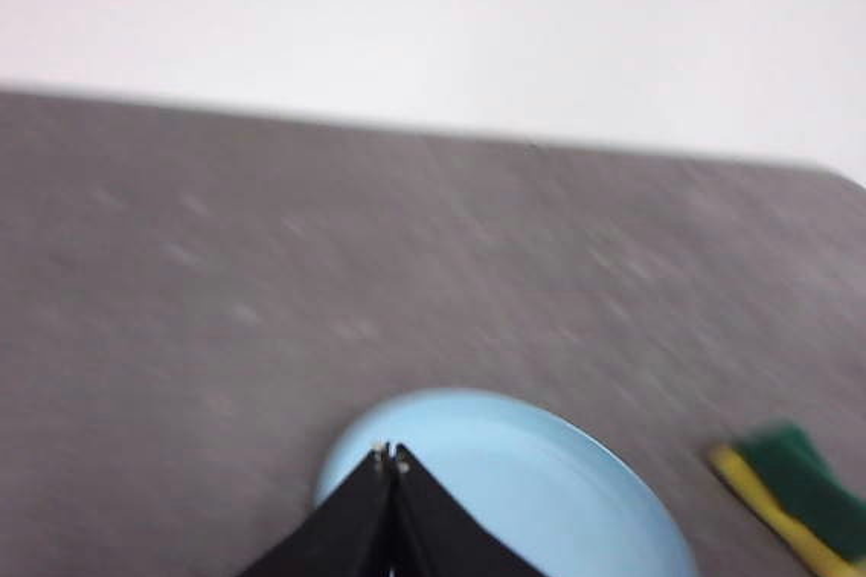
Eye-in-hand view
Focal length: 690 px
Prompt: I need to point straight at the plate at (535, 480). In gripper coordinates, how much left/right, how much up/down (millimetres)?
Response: 89 mm to the right and 162 mm down

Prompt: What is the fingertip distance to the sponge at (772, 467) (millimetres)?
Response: 406 mm

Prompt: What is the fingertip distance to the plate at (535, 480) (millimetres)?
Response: 308 mm

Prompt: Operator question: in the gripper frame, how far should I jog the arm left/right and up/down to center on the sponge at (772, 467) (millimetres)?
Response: 247 mm to the right and 170 mm down

